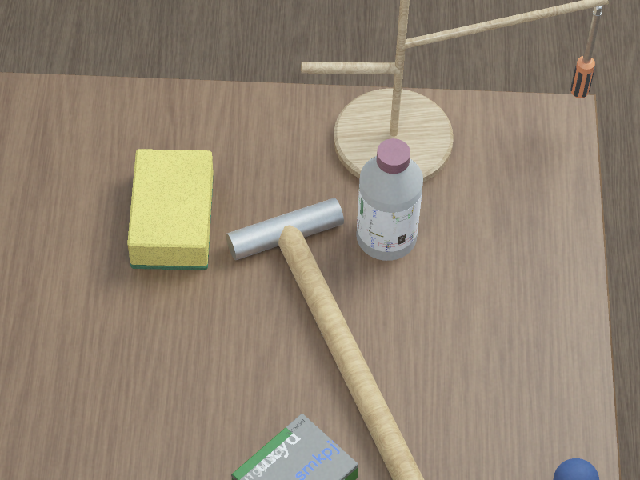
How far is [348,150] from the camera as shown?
1.730 meters

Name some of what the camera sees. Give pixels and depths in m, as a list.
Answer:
- screwdriver [586,61]: 1.674 m
- hammer [330,320]: 1.607 m

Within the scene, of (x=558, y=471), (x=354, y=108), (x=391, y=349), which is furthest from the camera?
(x=354, y=108)

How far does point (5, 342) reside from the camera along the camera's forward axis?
161.7 centimetres

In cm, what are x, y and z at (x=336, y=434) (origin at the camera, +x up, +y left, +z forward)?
(-17.3, -1.5, 157.0)

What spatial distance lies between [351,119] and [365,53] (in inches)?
49.59

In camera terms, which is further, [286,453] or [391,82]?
[391,82]

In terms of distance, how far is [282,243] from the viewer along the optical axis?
65.33 inches

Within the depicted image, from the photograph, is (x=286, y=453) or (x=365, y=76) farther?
(x=365, y=76)

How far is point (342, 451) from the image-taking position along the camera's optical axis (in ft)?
5.014

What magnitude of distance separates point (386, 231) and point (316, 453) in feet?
0.753

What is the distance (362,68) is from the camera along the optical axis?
5.413ft

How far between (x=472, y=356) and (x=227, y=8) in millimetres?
1544

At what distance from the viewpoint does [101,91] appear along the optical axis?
1.784 metres

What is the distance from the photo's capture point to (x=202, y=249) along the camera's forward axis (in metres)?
1.634

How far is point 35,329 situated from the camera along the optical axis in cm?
162.6

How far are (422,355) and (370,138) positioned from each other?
243 mm

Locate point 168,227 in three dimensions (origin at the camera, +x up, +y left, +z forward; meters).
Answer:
(0.012, 0.141, 1.642)
